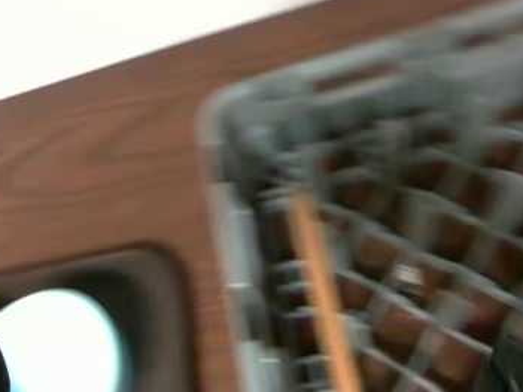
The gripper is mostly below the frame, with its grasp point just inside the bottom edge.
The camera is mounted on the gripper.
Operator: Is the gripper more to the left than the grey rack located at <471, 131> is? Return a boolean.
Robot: true
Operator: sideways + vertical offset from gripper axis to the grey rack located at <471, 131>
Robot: It's 0.170 m to the right and 0.027 m down in the gripper's frame.
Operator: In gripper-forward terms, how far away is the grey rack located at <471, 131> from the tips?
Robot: Still 0.274 m.
